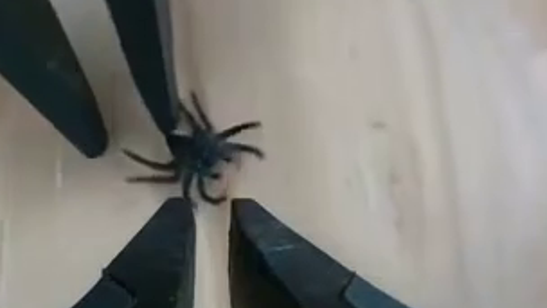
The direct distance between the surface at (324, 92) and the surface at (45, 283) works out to 84 mm.
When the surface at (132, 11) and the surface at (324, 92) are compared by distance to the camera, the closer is the surface at (132, 11).
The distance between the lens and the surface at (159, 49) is 130 mm.
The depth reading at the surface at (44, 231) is 144 mm.
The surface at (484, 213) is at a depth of 133 mm.
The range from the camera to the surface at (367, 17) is 154 mm.
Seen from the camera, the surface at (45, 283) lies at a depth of 139 mm.
